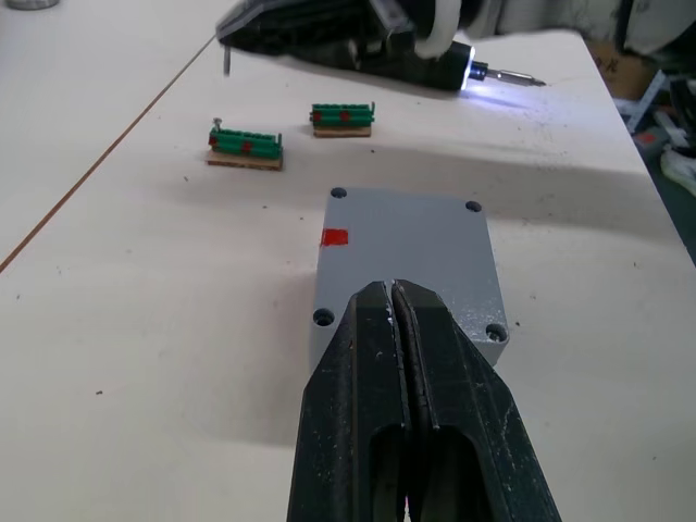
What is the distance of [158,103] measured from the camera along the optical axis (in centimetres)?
32.9

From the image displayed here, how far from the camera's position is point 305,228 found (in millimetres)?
254

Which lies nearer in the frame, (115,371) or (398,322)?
(398,322)

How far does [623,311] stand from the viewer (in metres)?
0.235

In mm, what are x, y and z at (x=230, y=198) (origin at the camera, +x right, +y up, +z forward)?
(-72, 38, 266)

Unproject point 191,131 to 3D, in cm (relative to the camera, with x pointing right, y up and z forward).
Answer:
(-11.2, 9.3, 30.9)

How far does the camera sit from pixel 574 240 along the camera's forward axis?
269mm

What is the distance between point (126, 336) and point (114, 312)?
16mm

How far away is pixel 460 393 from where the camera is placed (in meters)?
0.061

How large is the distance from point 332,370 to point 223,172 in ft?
0.787

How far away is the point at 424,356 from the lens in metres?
0.067

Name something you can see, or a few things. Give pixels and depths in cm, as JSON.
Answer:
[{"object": "grey box", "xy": [406, 265], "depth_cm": 16.9}, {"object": "screwdriver", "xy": [444, 71], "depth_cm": 36.5}]

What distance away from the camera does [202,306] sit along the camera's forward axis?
21.2 cm

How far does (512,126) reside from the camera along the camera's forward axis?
0.355 meters

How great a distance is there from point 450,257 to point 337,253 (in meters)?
0.046

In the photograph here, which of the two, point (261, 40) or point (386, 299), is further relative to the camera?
point (261, 40)

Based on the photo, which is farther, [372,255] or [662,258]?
[662,258]

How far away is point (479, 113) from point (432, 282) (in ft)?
0.827
